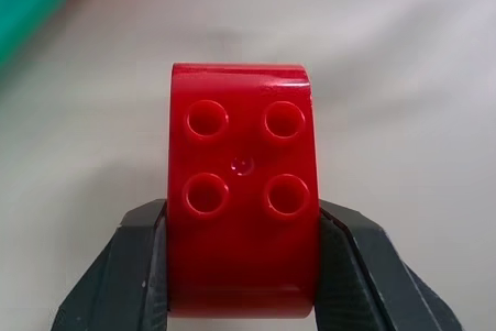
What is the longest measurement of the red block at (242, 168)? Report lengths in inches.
about 2.2 inches
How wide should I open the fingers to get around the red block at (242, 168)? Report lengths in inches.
about 1.2 inches
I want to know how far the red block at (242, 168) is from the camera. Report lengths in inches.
about 3.5 inches
